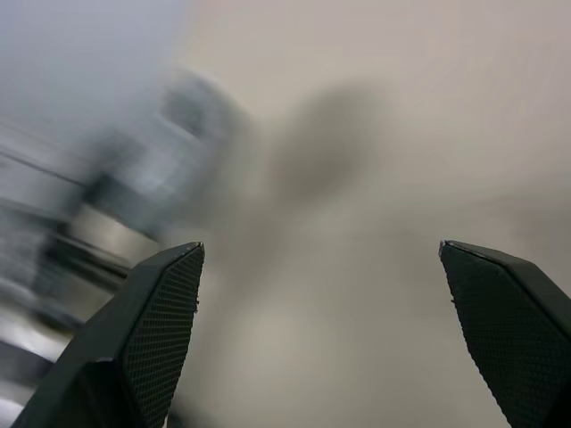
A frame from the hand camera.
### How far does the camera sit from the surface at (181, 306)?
8.4 centimeters.

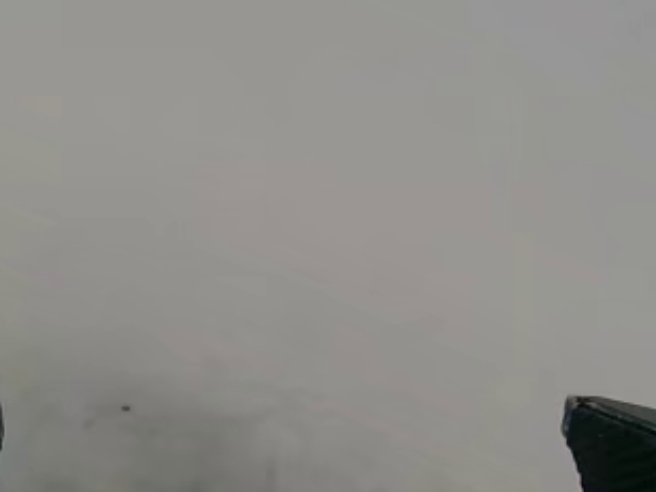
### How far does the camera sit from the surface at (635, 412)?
9.9 centimeters.

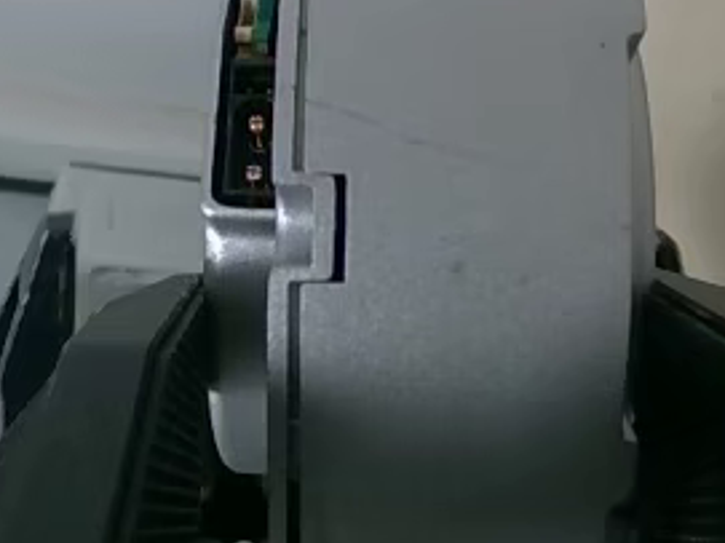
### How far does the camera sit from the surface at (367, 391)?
8.5 centimeters.

